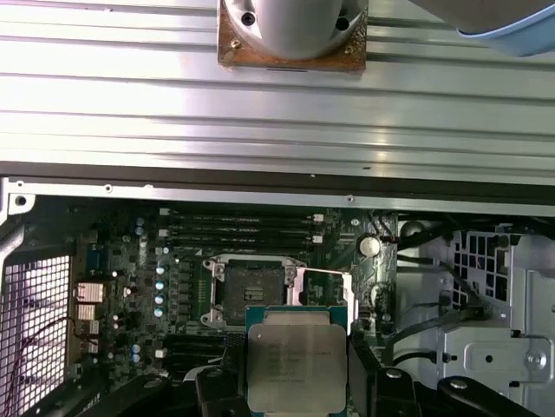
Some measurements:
<question>How far is the cpu @ column 295, row 358 from where the picture was taken, in mm? Tell me briefly.</question>
<answer>148 millimetres.</answer>
<question>Of the point at column 22, row 271 and the point at column 431, row 182, which is a longer way from the camera? Answer in a sentence.</question>
<answer>The point at column 22, row 271 is the more distant one.</answer>
<question>For the log: distance between the point at column 22, row 271 and the cpu @ column 295, row 358, in mm? Tell me briefly.</question>
<answer>209 millimetres</answer>
<question>depth of the point at column 393, row 140
Report lengths in mm. Answer in a sentence.</question>
<answer>I'd estimate 374 millimetres.</answer>
<question>What's the z-distance of the point at column 289, row 95 from the camera, in mm? Tell me briefly.</question>
<answer>About 372 millimetres.</answer>
<question>Need depth of the point at column 222, row 325 from the camera. Report lengths in mm. Answer in a sentence.</question>
<answer>The depth is 340 millimetres.</answer>
<question>dist the point at column 265, row 127 to the point at column 222, row 325, in mm? Answer in a sentence.</question>
<answer>They're about 209 millimetres apart.</answer>
<question>How far away does the point at column 293, row 274 sit from the point where this was shot, in mm? Tell me briefly.</question>
<answer>Looks like 336 millimetres.</answer>
